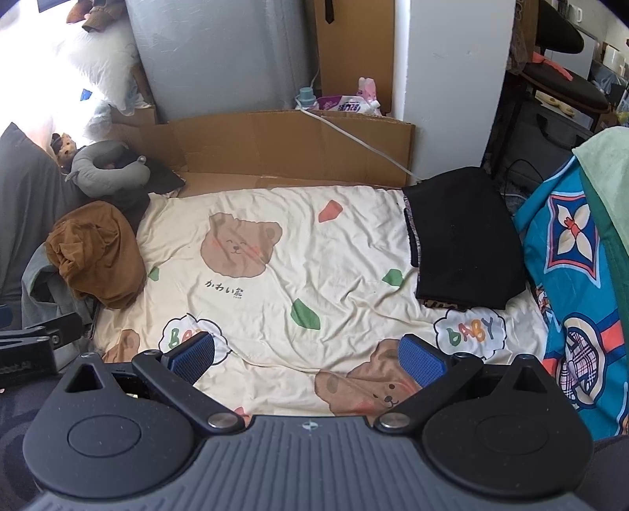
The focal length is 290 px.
greater camera distance (the folded black garment at <464, 235>, point <118, 159>): Point <118, 159>.
closer one (point <355, 325>, point <351, 38>): Point <355, 325>.
point <170, 48> depth: 24.2 inches.
depth at point <539, 122>: 24.6 inches.
point <305, 289> z distance from camera: 24.7 inches.
Distance (the folded black garment at <464, 235>, point <351, 38>): 27.4 inches.
depth at point <404, 212>: 28.4 inches.
